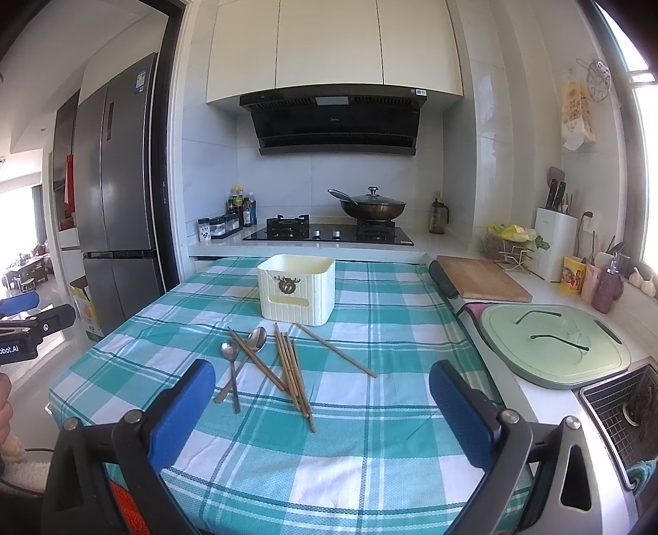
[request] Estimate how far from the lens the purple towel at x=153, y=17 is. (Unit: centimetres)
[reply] This photo doesn't show any purple towel.
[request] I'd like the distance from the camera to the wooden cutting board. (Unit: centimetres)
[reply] approx. 63.3 centimeters
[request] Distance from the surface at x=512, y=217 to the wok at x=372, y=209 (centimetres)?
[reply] approx. 64.4 centimeters
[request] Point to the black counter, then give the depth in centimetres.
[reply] This photo doesn't show any black counter.
